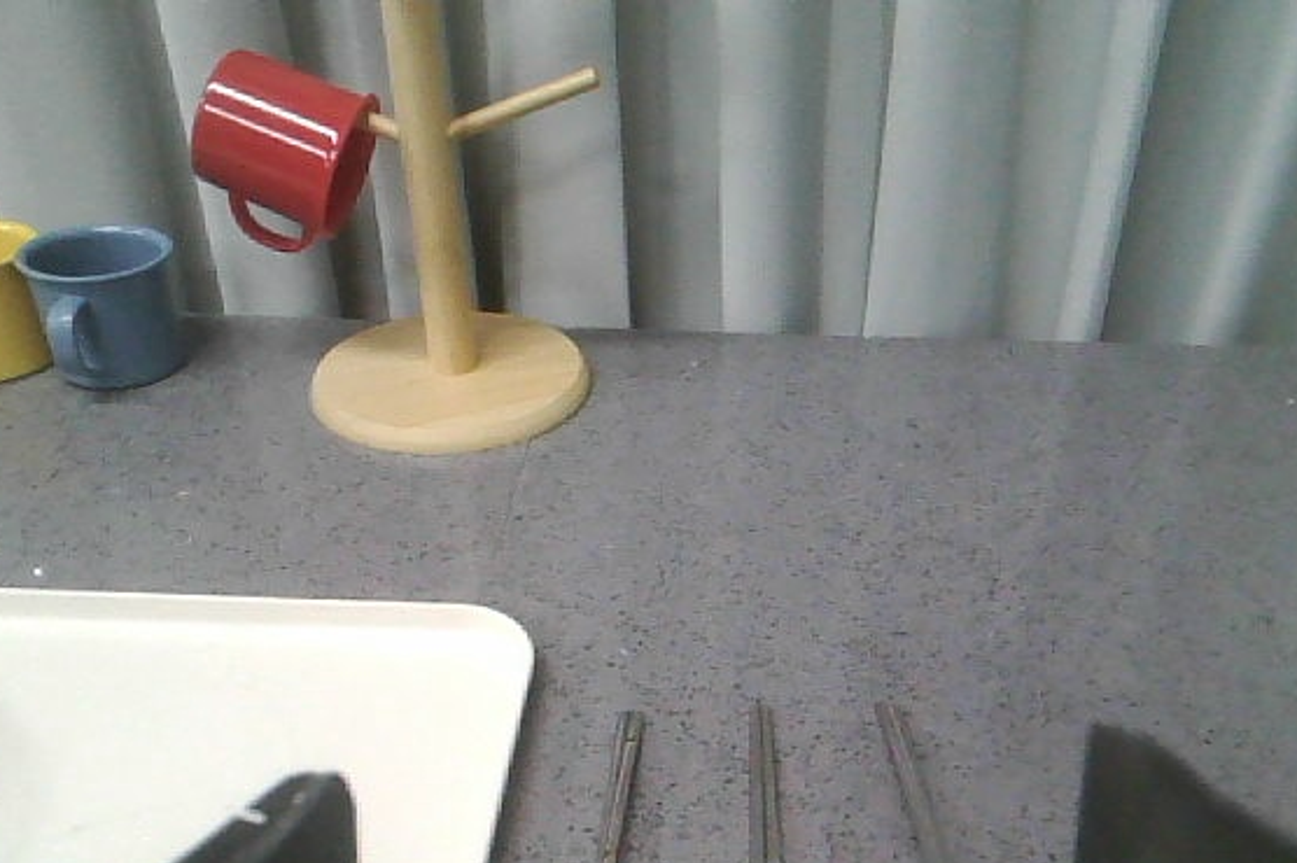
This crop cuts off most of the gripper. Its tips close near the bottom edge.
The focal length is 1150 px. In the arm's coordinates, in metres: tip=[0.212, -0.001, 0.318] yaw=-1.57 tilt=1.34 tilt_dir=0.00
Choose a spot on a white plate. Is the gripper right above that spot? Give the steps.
White plate: at (129, 717)
Spot straight below the gripper: below the image
Offset right in the image ≈ -0.217 m
Offset up in the image ≈ 0.234 m
Image right, in the arm's axes = (cos(yaw), sin(yaw)) = (cos(-1.57), sin(-1.57)) = (0.001, -1.000)
Image up, in the arm's axes = (-sin(yaw), cos(yaw)) = (1.000, 0.001)
Move = offset right × image right + offset up × image up = -0.217 × (0.001, -1.000) + 0.234 × (1.000, 0.001) = (0.234, 0.217) m
New position = tip + move = (0.212, -0.001) + (0.234, 0.217) = (0.446, 0.216) m
Length of the move = √(0.234² + 0.217²) = 0.319 m
Lined up (within 0.02 m)? 0.319 ≥ 0.02, so no
